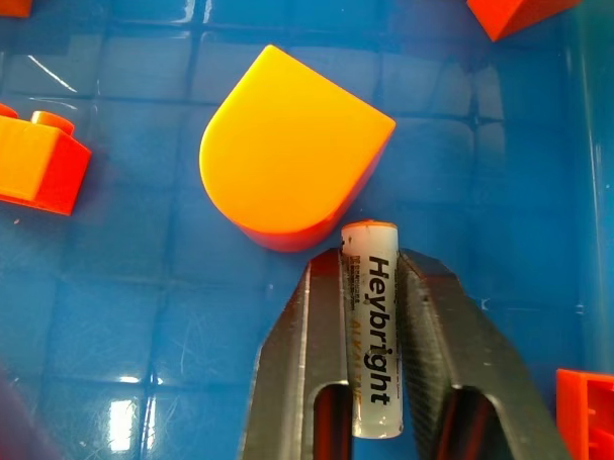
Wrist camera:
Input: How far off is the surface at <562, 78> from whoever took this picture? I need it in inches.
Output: 4.9
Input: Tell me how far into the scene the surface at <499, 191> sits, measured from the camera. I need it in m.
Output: 0.119
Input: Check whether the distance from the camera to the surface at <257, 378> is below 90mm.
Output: yep
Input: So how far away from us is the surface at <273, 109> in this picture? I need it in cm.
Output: 8.5
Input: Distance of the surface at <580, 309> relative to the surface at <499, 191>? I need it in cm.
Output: 4.0
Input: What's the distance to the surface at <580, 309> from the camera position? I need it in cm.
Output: 11.2
